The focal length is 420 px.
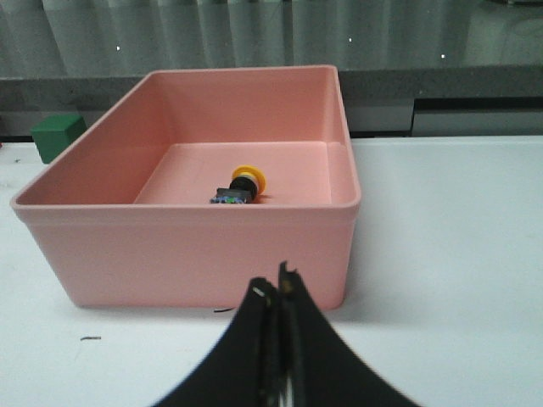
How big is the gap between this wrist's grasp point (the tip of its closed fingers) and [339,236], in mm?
166

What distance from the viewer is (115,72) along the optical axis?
57.8 cm

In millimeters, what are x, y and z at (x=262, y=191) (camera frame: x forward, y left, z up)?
(454, 7, 3)

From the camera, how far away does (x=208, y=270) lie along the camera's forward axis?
30.4cm

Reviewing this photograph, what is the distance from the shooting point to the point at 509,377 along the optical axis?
27.0 centimetres

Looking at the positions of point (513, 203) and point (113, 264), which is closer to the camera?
point (113, 264)

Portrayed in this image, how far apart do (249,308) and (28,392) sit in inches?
10.44

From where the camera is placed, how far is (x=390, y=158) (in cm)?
52.4

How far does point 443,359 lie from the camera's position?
283 mm

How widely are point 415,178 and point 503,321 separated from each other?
20.7 cm

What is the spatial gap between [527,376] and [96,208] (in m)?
0.299

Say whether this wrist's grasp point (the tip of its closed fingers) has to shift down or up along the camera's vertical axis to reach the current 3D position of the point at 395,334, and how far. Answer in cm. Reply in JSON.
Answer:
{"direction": "down", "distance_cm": 6.9}

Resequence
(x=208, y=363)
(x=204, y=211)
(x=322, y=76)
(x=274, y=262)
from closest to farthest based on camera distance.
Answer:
(x=208, y=363) → (x=204, y=211) → (x=274, y=262) → (x=322, y=76)

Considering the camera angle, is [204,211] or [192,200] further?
[192,200]

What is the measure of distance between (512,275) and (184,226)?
268mm

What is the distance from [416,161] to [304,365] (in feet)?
1.581

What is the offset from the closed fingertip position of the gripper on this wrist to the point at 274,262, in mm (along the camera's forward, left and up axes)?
(178, -1, -17)

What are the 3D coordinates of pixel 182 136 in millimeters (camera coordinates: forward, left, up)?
(580, 119, 80)

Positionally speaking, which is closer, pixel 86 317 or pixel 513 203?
pixel 86 317

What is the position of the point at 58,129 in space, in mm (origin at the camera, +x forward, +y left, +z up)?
(538, 269, 82)

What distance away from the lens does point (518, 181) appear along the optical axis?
0.464 m

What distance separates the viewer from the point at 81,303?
0.335 m

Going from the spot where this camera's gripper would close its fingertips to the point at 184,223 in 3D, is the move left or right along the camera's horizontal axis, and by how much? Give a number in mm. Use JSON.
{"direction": "left", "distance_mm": 59}

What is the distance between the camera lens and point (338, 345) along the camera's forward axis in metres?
0.079

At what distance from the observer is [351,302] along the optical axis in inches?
12.96

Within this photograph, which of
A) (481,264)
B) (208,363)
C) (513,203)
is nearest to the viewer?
(208,363)

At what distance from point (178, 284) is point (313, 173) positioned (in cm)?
23.9
